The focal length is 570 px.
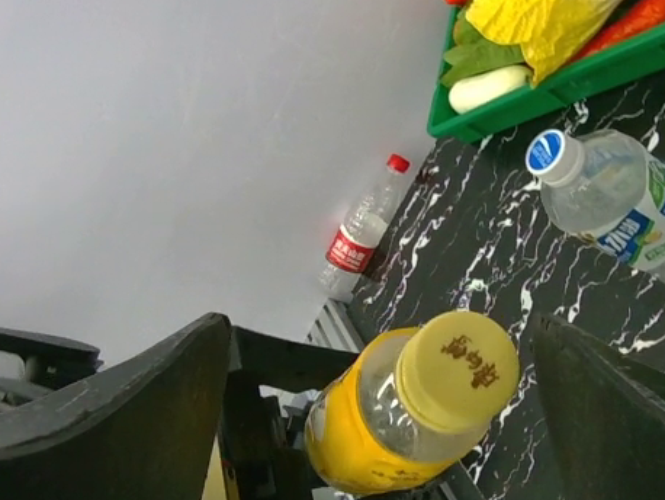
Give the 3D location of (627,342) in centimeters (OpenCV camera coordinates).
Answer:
(24.8, 7.7, 45.3)

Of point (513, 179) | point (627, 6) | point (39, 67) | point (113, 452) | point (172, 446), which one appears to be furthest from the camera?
point (39, 67)

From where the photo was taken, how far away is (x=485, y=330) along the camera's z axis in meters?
0.15

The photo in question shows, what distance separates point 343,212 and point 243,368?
2.061 feet

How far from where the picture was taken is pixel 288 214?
2.821ft

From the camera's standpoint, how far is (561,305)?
52.7 centimetres

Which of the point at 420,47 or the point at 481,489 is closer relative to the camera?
the point at 481,489

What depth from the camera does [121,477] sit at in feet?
0.30

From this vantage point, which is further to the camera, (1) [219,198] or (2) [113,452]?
(1) [219,198]

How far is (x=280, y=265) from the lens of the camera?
0.89 metres

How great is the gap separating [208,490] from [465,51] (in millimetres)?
598

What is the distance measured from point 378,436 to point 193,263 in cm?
70.5

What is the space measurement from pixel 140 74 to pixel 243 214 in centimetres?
22.8

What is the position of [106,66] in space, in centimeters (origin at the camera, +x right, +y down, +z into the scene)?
(-27.3, -22.3, 72.0)

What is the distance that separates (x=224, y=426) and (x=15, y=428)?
7.29 inches

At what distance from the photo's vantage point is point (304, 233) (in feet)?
2.89

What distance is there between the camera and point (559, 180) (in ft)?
1.08

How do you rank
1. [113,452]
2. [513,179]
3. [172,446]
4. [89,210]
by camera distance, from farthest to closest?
[89,210], [513,179], [172,446], [113,452]

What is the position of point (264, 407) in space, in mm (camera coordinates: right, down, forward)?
(-34, 80, 294)

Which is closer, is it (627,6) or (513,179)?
(627,6)

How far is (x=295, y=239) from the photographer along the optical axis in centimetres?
88.0

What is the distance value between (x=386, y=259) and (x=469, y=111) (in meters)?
0.26

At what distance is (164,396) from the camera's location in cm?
10.6
